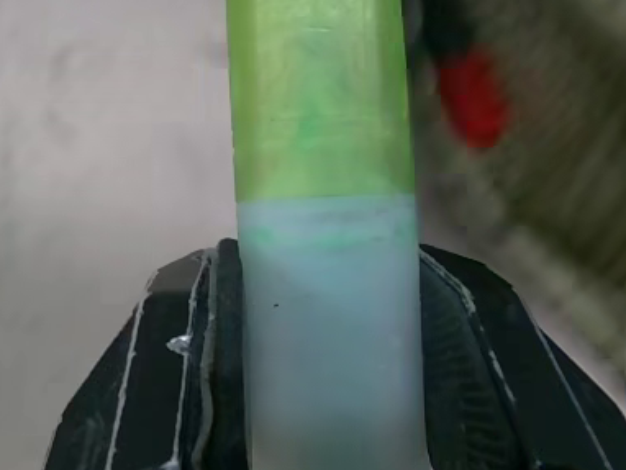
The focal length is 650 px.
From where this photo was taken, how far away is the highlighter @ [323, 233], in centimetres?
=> 8.1
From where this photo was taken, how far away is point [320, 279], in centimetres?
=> 8.1
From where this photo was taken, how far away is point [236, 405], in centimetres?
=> 7.3
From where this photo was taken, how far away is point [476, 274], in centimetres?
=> 8.6
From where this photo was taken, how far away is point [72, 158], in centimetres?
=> 16.4
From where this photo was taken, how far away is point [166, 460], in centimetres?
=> 5.7
